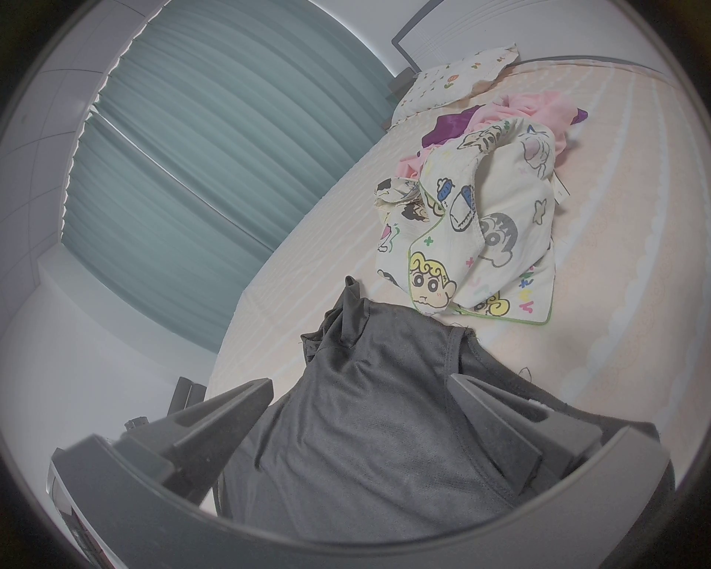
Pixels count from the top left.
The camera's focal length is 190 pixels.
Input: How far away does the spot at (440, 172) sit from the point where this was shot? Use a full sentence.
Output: The distance from the camera to the spot at (440, 172) is 5.3in.
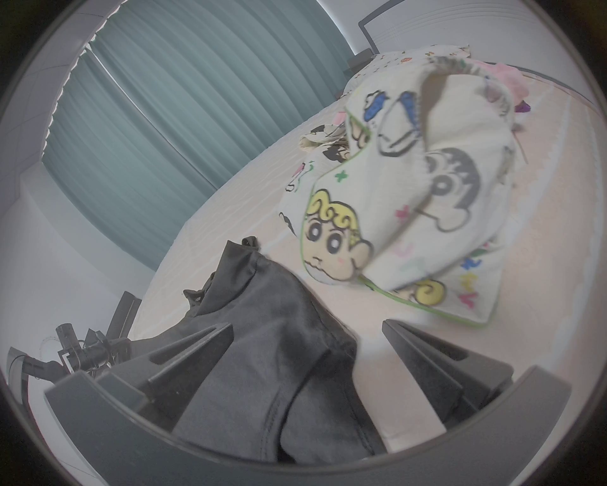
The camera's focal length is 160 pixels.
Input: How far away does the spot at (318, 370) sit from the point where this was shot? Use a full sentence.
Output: The distance from the camera to the spot at (318, 370) is 3.3in.
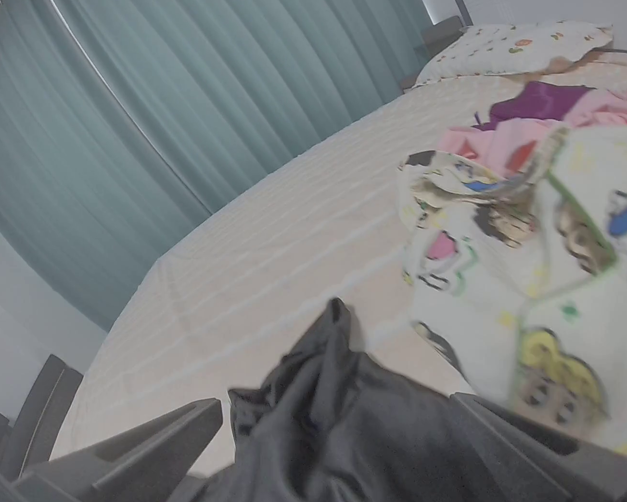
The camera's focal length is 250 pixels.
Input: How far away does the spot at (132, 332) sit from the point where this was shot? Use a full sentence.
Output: The distance from the camera to the spot at (132, 332) is 22.9in.
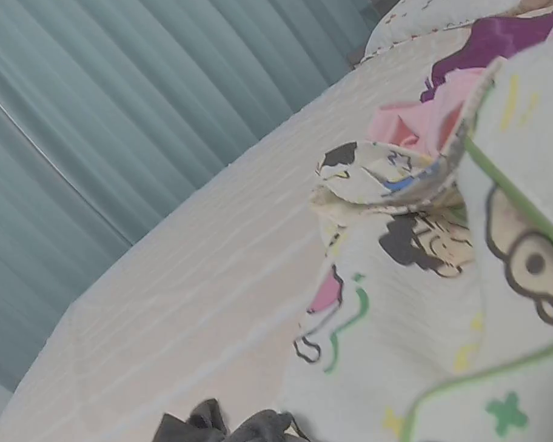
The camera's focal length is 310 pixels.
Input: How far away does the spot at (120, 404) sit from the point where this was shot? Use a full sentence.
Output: The distance from the camera to the spot at (120, 404) is 10.5in.
